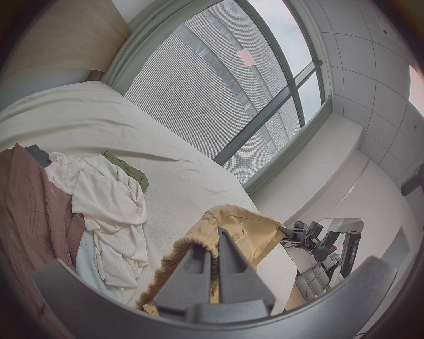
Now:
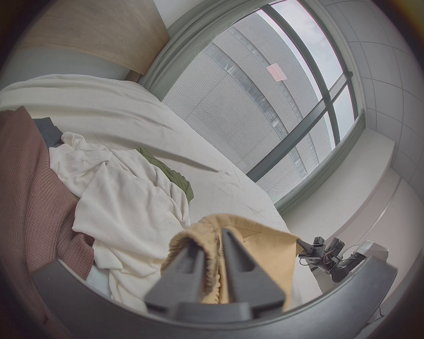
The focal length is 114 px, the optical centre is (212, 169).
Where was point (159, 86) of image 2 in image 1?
[122, 80]
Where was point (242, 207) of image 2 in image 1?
[199, 189]
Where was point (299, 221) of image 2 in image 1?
[270, 197]
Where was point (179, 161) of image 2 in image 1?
[139, 156]
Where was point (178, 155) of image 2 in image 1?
[137, 151]
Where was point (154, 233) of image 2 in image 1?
[116, 208]
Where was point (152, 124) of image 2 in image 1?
[113, 126]
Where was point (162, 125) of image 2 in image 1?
[123, 125]
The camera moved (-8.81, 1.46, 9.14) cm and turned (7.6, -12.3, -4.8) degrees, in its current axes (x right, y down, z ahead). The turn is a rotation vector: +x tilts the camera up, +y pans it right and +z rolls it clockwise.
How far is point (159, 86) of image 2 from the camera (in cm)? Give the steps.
In image 1: (122, 80)
Lens distortion: too large to triangulate
Depth by eye ≈ 76.6 cm
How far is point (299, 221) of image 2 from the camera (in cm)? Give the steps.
In image 1: (270, 197)
Lens distortion: too large to triangulate
Depth by eye ≈ 148.9 cm
